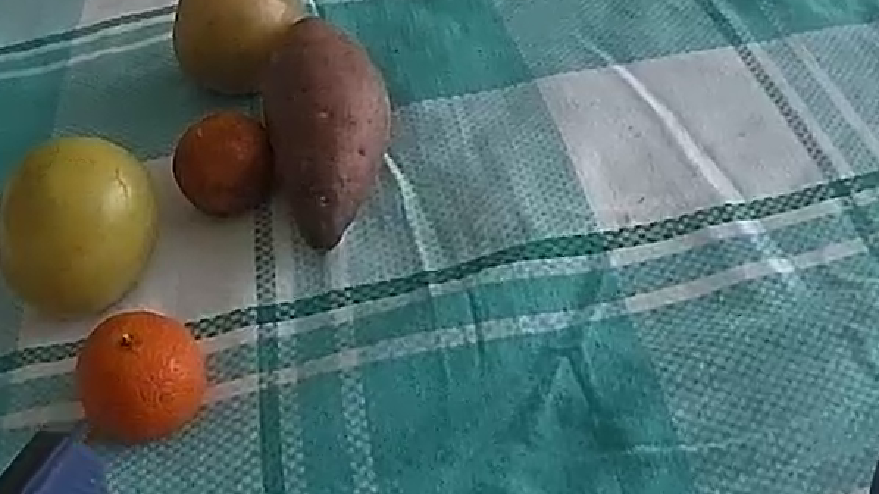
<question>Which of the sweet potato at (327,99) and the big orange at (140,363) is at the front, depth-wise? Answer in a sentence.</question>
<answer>In the depth comparison of the sweet potato at (327,99) and the big orange at (140,363), the closer one is the big orange.</answer>
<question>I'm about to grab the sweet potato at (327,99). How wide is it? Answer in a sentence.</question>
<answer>A gripper closing on the sweet potato at (327,99) needs an opening of about 37mm.</answer>
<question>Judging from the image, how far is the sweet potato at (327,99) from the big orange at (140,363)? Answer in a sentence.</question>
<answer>The sweet potato at (327,99) and the big orange at (140,363) are 96mm apart.</answer>
